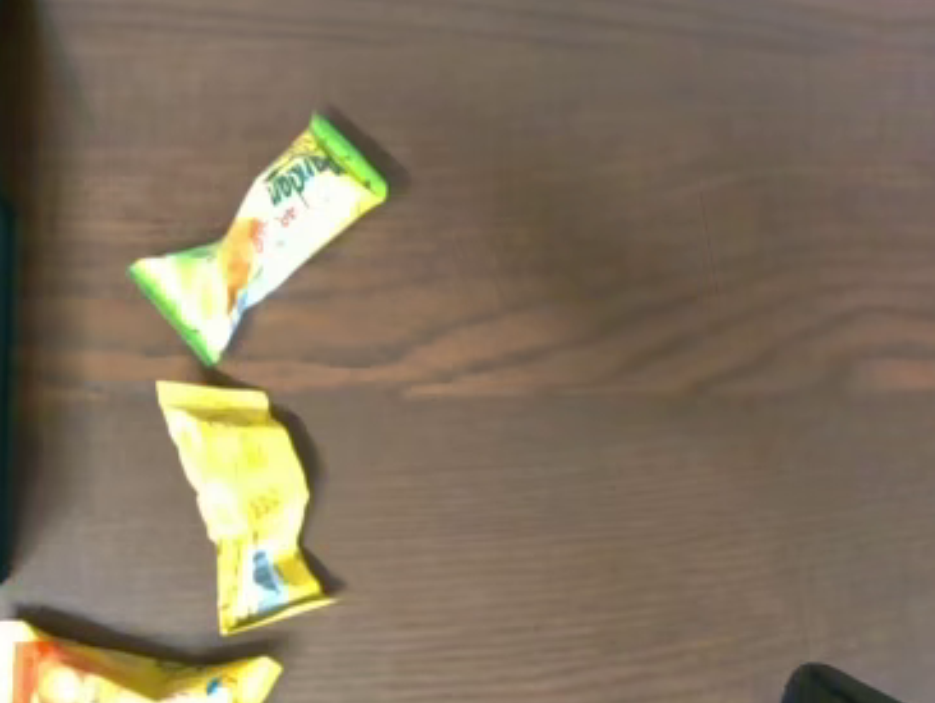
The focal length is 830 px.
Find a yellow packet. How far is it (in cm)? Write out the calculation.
Location: (236, 448)
Endpoints: (219, 390), (280, 619)
Size in pixels = √((280 - 219)² + (619 - 390)²) = 237 px
Actual size ≈ 10.7 cm
Distance from the camera = focal length × actual size / size in pixels = 830 × 10.7 / 237 = 37.5 cm
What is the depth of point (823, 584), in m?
0.396
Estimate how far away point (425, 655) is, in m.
0.376
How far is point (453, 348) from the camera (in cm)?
40.5
